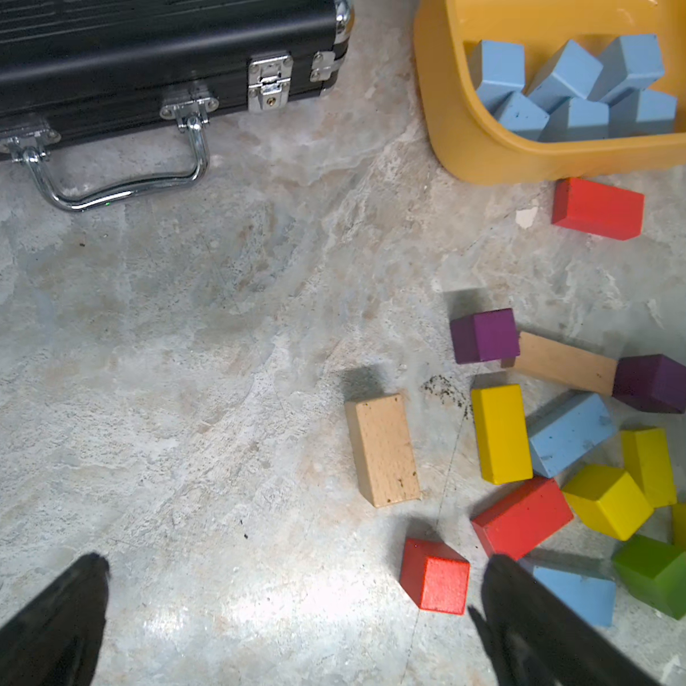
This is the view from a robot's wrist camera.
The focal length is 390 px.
<question>Which side of the image centre is crowded by the light-blue block @ 577,427, left or right?
A: right B: left</question>
<answer>A</answer>
<question>Would the left-right distance between the red cube @ 435,570 and the light-blue block @ 577,427 start shrinking if the red cube @ 435,570 rolled toward the left of the picture?
A: no B: yes</question>
<answer>A</answer>
<question>To drag a selection box from the center of the red cube @ 435,570 to the center of the light-blue block @ 577,427 in top-origin pixel coordinates, would the y displacement be positive or negative?
A: positive B: negative</question>
<answer>B</answer>
